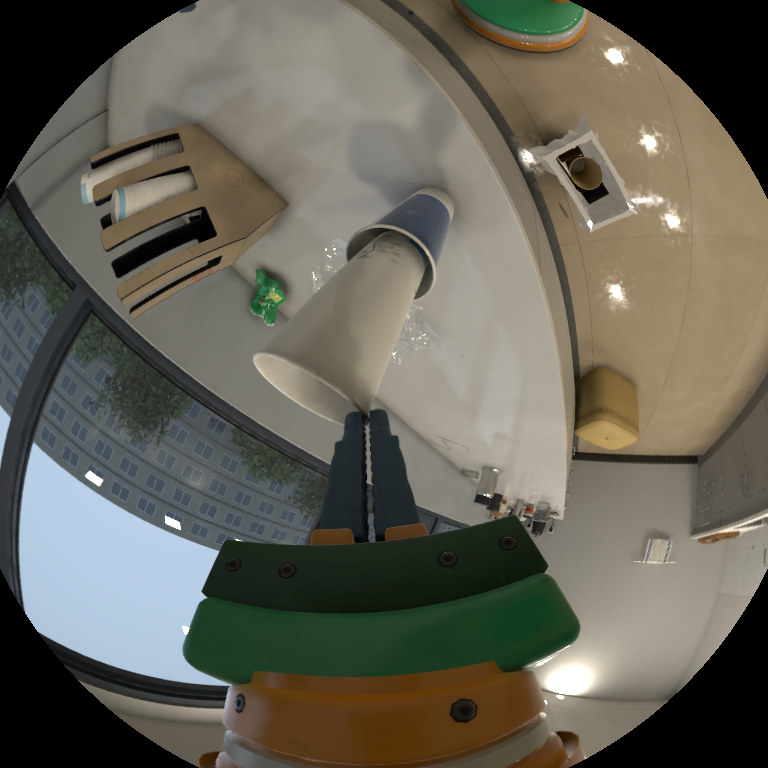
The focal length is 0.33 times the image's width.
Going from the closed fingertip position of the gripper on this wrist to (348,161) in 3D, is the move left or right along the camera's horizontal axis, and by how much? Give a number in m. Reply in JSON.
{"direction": "left", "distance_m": 0.039}

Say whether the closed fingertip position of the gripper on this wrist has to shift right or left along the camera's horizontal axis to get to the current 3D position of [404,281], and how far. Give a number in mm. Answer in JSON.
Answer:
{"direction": "right", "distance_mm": 27}

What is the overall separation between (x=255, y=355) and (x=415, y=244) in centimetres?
16.5

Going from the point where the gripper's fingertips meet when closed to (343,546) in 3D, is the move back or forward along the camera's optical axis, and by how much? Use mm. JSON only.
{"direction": "back", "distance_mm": 112}

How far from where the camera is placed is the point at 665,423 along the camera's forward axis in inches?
47.85

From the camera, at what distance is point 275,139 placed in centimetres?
24.0

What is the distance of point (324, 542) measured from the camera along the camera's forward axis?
0.063 m

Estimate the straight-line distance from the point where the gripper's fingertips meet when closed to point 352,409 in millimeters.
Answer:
38

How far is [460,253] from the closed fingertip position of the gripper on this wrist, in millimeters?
307

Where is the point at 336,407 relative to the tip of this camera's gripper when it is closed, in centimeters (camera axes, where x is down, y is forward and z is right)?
(-0.5, 4.3, -2.8)

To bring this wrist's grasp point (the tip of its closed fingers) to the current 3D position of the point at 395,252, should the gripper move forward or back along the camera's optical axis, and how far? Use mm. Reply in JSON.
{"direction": "forward", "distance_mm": 25}

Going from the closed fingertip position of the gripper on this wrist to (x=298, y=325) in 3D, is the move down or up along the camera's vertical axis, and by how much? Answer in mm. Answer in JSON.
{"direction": "up", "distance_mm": 60}

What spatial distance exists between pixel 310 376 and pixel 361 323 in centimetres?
8.3

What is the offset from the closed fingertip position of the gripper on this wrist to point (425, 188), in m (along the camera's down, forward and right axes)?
(-0.279, 0.097, 0.065)

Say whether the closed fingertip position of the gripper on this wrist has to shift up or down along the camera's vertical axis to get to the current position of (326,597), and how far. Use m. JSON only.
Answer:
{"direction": "down", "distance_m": 0.019}

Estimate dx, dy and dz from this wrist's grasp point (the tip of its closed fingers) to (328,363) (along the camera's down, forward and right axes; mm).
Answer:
(-36, -30, -19)

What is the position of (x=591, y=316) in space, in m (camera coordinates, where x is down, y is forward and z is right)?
(-0.361, 1.026, 1.110)

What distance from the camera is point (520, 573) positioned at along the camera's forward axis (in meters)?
0.039

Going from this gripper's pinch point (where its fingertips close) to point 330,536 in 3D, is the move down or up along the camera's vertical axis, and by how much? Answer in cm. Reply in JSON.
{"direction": "down", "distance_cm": 2.0}

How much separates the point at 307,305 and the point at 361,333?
0.044 m
